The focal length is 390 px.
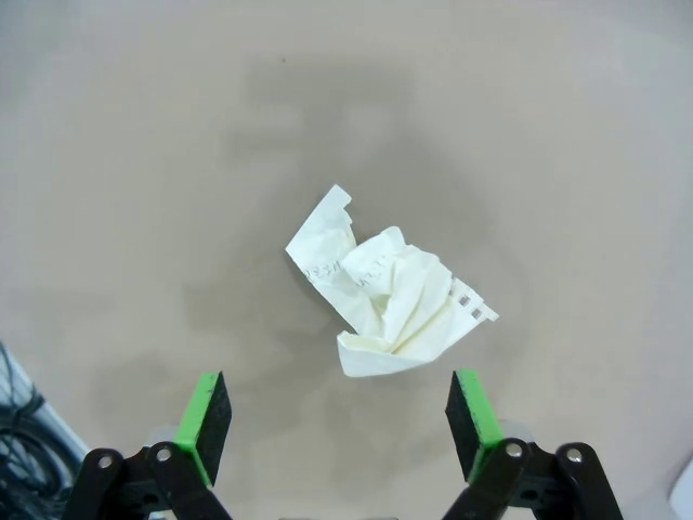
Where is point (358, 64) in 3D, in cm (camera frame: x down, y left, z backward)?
(-9.8, -0.5, -17.0)

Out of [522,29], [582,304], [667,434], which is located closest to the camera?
[522,29]

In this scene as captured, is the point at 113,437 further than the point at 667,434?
No

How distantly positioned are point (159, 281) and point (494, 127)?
0.192 m

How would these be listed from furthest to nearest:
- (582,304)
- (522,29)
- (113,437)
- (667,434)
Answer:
(667,434) → (113,437) → (582,304) → (522,29)

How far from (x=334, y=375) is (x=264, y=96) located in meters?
0.150

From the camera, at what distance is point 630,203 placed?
191 mm

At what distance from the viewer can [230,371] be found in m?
0.212

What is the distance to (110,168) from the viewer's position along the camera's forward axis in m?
0.179

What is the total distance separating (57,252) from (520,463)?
0.812 ft

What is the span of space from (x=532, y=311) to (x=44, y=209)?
11.48 inches

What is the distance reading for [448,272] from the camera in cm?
19.4

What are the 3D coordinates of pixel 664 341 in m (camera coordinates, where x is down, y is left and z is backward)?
(0.053, -0.232, -0.219)

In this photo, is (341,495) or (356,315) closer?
(356,315)

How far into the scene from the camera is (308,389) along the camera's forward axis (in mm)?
216

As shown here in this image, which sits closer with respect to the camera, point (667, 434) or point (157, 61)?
point (157, 61)

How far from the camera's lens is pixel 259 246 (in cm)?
19.3

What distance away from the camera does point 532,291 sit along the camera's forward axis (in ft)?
0.669

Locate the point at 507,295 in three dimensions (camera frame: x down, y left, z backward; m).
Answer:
(0.014, -0.087, -0.204)

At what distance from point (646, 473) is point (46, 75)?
567mm

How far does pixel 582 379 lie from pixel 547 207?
121mm

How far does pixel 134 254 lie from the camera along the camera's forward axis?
0.192 metres

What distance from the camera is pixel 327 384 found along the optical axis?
21.5 cm
